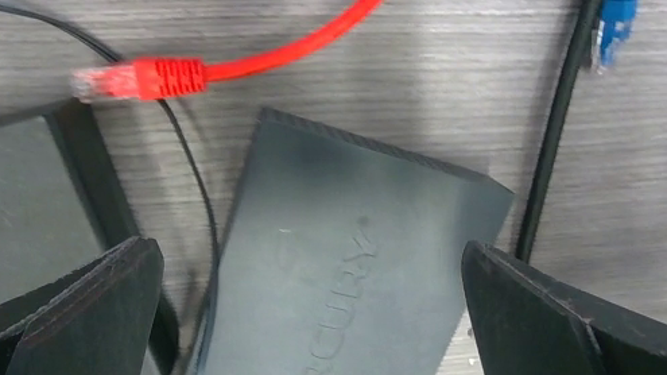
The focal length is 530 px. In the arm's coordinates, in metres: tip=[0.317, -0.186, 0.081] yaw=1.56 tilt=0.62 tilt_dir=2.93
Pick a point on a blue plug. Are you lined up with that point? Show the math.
Blue plug: at (620, 4)
Going straight down, the gripper lands at: (296, 207)
Gap right in the picture ≈ 0.122 m
Gap up in the picture ≈ 0.071 m
Picture right, in the arm's axes = (cos(yaw), sin(yaw)) = (cos(1.56), sin(1.56)) = (0.011, 1.000)
Picture up, in the arm's axes = (-sin(yaw), cos(yaw)) = (-1.000, 0.011)
Move = gap right * picture right + gap up * picture up = 0.122 * (0.011, 1.000) + 0.071 * (-1.000, 0.011) = (-0.070, 0.123) m
Target = tip + move = (0.317, -0.186) + (-0.070, 0.123) = (0.247, -0.063) m
Distance to move = sqrt((-0.070)^2 + 0.123^2) = 0.142 m
Lined up (within 0.02 m)? 0.142 >= 0.02, so no
